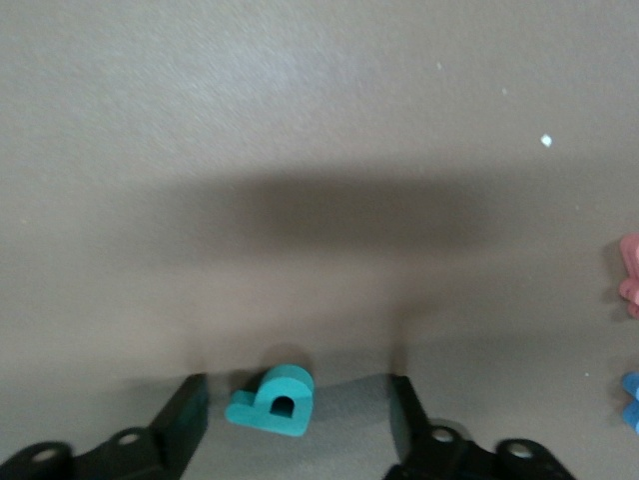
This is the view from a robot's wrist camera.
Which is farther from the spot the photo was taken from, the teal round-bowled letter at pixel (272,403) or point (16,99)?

The teal round-bowled letter at pixel (272,403).

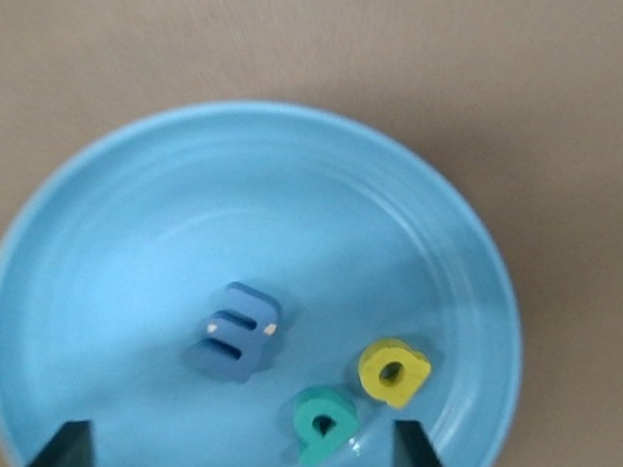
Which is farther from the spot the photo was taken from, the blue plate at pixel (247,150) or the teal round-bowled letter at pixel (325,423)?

The teal round-bowled letter.

